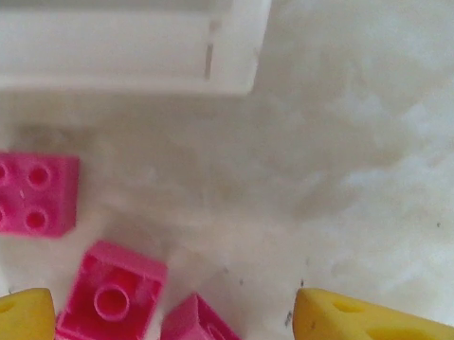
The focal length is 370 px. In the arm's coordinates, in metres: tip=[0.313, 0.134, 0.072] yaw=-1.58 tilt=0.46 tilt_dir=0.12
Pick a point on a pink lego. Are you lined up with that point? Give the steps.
Pink lego: at (29, 188)
Where the gripper would land: (182, 251)
Error right in the picture ~ -0.056 m
Error up in the picture ~ 0.027 m
Picture right, in the arm's axes = (cos(yaw), sin(yaw)) = (cos(-1.58), sin(-1.58)) = (-0.009, -1.000)
Picture up, in the arm's axes = (-sin(yaw), cos(yaw)) = (1.000, -0.009)
Move = error right * picture right + error up * picture up = -0.056 * (-0.009, -1.000) + 0.027 * (1.000, -0.009) = (0.028, 0.056) m
Goal = tip + move = (0.313, 0.134) + (0.028, 0.056) = (0.341, 0.190) m
Length of the move = sqrt(0.028**2 + 0.056**2) = 0.063 m
Lined up (within 0.02 m)? 0.063 >= 0.02, so no
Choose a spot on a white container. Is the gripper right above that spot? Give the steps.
White container: at (145, 13)
Where the gripper would land: (182, 251)
Error right in the picture ~ -0.009 m
Error up in the picture ~ 0.083 m
Picture right, in the arm's axes = (cos(yaw), sin(yaw)) = (cos(-1.58), sin(-1.58)) = (-0.009, -1.000)
Picture up, in the arm's axes = (-sin(yaw), cos(yaw)) = (1.000, -0.009)
Move = error right * picture right + error up * picture up = -0.009 * (-0.009, -1.000) + 0.083 * (1.000, -0.009) = (0.083, 0.008) m
Goal = tip + move = (0.313, 0.134) + (0.083, 0.008) = (0.396, 0.142) m
Length of the move = sqrt(0.083**2 + 0.008**2) = 0.083 m
Lined up (within 0.02 m)? 0.083 >= 0.02, so no
